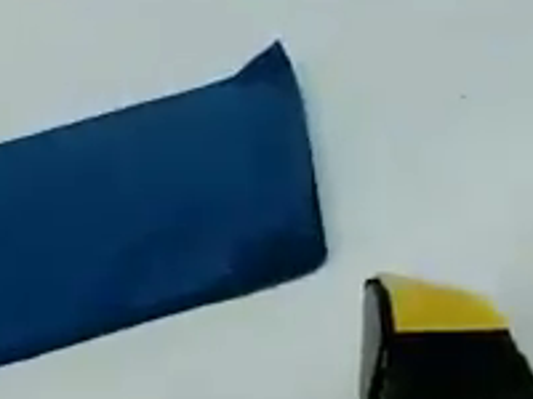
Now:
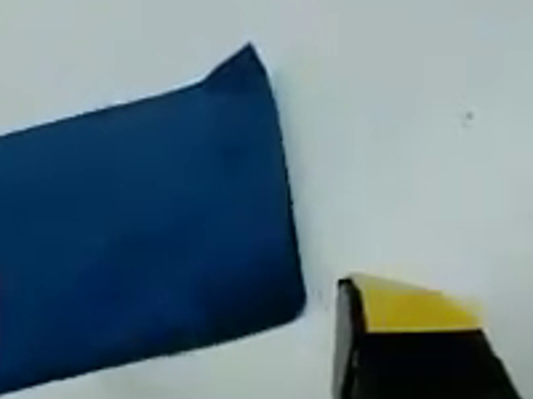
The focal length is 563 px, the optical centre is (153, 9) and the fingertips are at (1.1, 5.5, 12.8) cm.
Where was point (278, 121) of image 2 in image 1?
[303, 108]
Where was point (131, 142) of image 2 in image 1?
[162, 134]
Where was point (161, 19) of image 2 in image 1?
[191, 24]
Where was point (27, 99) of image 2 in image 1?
[65, 99]
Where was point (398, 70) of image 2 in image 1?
[408, 64]
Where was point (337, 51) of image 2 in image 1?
[353, 49]
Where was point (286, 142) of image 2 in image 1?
[310, 127]
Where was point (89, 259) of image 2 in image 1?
[123, 237]
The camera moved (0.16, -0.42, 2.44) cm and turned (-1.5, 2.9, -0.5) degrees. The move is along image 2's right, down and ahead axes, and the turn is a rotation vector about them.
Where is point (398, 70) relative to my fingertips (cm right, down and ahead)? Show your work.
Match in image 1: (408, 64)
Lens distortion: too large to triangulate
Estimated depth ≈ 17.8 cm
Right of the camera ≈ 8.3 cm
Down from the camera ≈ 2.1 cm
Offset = (right, down, depth) − fingertips = (8.3, 2.1, 17.8) − (1.1, 5.5, 12.8) = (7.2, -3.4, 5.0) cm
Would closing now pinch that exact spot? no
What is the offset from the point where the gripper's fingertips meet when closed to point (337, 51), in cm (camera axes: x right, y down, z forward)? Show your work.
Match in image 1: (353, 49)
Lens distortion: too large to triangulate
Estimated depth ≈ 19.6 cm
Right of the camera ≈ 6.6 cm
Down from the camera ≈ 1.5 cm
Offset = (right, down, depth) − fingertips = (6.6, 1.5, 19.6) − (1.1, 5.5, 12.8) = (5.5, -4.0, 6.8) cm
Would closing now pinch that exact spot? no
